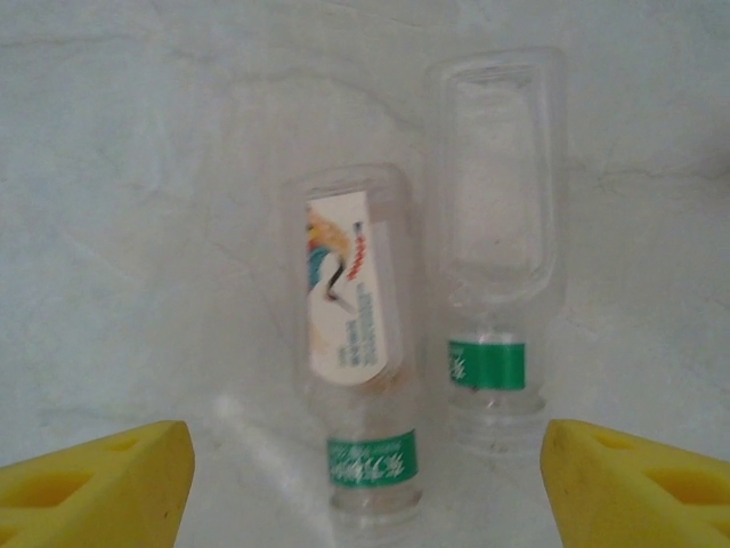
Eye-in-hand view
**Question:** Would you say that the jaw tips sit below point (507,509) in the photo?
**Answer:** No

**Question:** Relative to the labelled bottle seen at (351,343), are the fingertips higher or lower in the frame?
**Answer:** Lower

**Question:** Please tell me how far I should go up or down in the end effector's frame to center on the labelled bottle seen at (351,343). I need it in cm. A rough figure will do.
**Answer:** 3 cm down

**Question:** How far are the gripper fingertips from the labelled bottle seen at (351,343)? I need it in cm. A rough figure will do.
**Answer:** 9 cm

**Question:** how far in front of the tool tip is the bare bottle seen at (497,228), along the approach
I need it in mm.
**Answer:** 96 mm

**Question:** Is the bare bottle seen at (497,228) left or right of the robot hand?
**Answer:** Right

